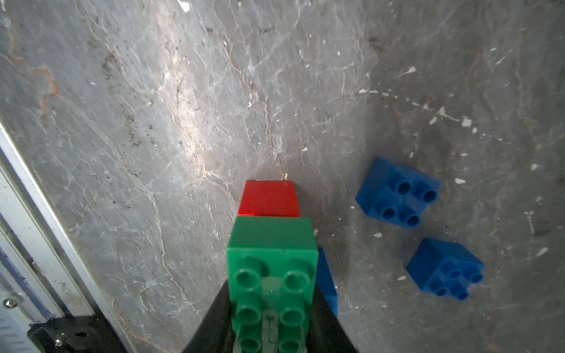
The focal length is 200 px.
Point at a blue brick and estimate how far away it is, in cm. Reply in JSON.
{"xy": [444, 269], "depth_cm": 13.5}
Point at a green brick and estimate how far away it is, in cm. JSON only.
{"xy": [271, 251], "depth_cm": 6.5}
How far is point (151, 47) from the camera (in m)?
0.106
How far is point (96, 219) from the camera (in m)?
0.147
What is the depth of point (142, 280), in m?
0.169
